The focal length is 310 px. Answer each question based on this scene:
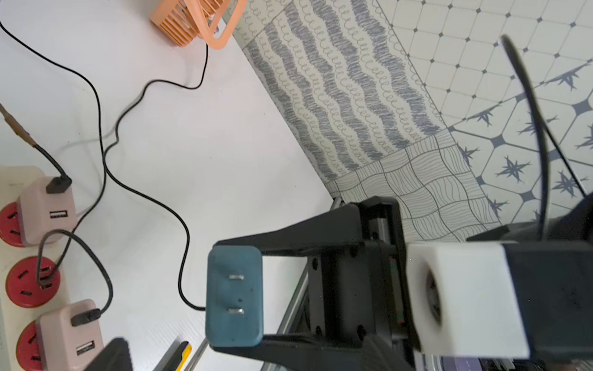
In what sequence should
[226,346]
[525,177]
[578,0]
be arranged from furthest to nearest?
[525,177], [578,0], [226,346]

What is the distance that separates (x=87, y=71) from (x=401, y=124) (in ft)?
1.752

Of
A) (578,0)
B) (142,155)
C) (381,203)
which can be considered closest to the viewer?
(381,203)

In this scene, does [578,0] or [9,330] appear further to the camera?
[578,0]

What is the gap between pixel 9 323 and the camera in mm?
197

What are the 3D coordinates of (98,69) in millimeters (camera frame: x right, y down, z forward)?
(-243, -133, 350)

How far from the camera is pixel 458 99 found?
589mm

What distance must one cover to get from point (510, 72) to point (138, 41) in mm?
572

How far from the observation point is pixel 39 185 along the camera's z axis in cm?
20.0

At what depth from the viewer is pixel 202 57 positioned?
0.523 metres

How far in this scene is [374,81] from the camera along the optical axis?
2.026 ft

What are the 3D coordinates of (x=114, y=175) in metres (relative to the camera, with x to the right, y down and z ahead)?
(-0.203, -0.011, 0.324)

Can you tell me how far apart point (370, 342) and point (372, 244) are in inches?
3.45

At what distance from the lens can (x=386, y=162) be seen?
0.682 m

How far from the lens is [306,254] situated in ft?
0.625

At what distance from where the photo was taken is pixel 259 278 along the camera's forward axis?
0.500ft

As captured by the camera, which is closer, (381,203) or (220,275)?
(220,275)

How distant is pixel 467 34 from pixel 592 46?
0.495 feet

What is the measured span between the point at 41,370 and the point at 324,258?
21.3 centimetres

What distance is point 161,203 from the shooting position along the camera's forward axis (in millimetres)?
359

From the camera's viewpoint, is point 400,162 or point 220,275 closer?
point 220,275

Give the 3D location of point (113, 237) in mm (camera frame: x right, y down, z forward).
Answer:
(-189, 50, 301)

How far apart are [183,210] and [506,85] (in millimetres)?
534
